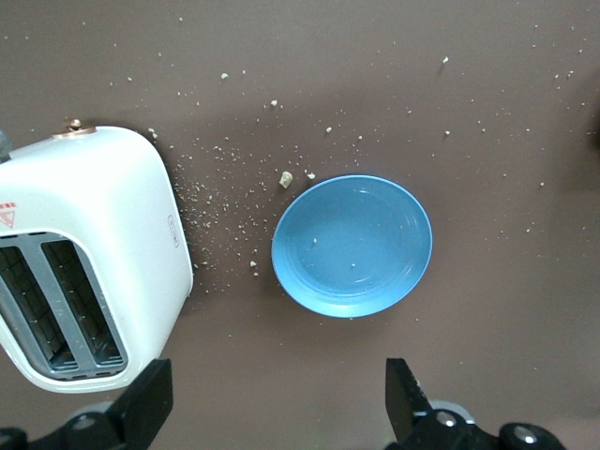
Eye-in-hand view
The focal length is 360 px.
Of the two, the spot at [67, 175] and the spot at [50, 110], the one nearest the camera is the spot at [67, 175].
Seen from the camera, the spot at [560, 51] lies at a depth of 38.4 centimetres.
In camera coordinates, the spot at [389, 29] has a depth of 36.8 centimetres.
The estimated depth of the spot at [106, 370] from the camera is 33.3 centimetres.
